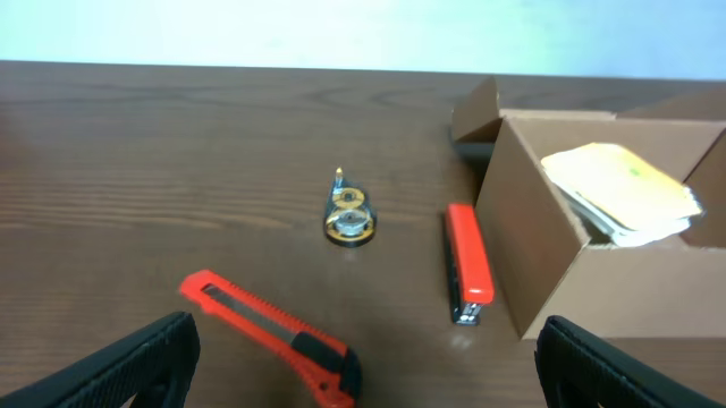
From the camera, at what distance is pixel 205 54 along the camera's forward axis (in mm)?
558

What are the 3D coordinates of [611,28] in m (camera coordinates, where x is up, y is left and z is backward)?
(0.269, -0.375, -0.557)

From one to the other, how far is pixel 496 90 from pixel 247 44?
1.324 ft

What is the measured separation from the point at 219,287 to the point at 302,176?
149 millimetres

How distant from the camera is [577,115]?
29.8 centimetres

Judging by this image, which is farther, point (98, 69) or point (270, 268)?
point (98, 69)

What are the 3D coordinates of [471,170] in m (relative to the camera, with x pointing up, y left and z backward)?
(0.037, -0.112, -0.396)

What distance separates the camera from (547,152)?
0.994 feet

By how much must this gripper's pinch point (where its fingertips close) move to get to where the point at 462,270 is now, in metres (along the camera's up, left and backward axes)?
(-0.010, -0.064, -0.149)

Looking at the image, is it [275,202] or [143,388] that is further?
[275,202]

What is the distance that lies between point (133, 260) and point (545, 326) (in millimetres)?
299

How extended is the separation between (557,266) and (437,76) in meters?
0.436

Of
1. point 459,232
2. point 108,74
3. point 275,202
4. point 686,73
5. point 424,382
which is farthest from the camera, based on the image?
point 686,73

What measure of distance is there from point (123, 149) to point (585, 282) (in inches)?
17.41

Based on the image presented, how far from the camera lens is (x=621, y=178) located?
23.7cm

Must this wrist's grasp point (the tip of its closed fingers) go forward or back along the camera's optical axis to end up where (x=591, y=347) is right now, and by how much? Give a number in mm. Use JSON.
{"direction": "back", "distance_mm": 19}

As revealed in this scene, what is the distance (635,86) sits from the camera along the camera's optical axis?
58.8 centimetres

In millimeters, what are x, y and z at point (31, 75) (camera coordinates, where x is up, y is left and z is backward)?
(183, 474, -515)

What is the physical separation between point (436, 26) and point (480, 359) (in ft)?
1.564

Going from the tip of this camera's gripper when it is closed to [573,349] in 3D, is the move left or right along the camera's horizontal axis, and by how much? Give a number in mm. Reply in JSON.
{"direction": "right", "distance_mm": 46}

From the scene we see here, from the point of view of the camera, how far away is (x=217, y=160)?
38.7 cm

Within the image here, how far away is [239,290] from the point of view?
0.854 ft

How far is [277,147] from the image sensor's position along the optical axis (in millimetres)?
410

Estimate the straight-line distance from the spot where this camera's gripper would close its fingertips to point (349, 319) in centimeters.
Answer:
16.9

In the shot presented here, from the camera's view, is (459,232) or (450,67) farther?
(450,67)

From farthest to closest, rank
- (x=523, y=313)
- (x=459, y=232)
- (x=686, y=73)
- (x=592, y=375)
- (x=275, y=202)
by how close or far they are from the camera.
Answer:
(x=686, y=73), (x=275, y=202), (x=459, y=232), (x=523, y=313), (x=592, y=375)

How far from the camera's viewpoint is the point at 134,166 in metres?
0.373
